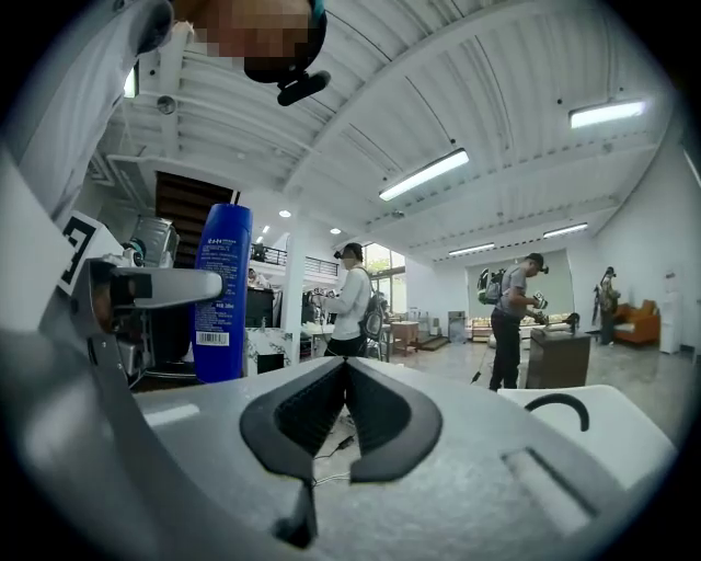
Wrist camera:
### Would you say the barcode at (213, 339) sits under 0.6 feet away from the camera?
Yes.

### Would you say pixel (242, 284) sits under 0.99 feet away from the camera?
Yes.

### Would you say pixel (461, 329) sits under 8 feet away from the camera?
No.

### Would you say pixel (427, 195) sits under 15 feet away from the camera?
Yes.

### Would you say pixel (446, 170) sits under 10 feet away from the camera?
Yes.

### Would you say pixel (237, 316) sits under 0.63 feet away from the camera?
Yes.

### Looking at this photo, what's the depth of pixel (454, 375)?
7.1 feet.

### distance camera pixel (412, 285)
17.9 feet.

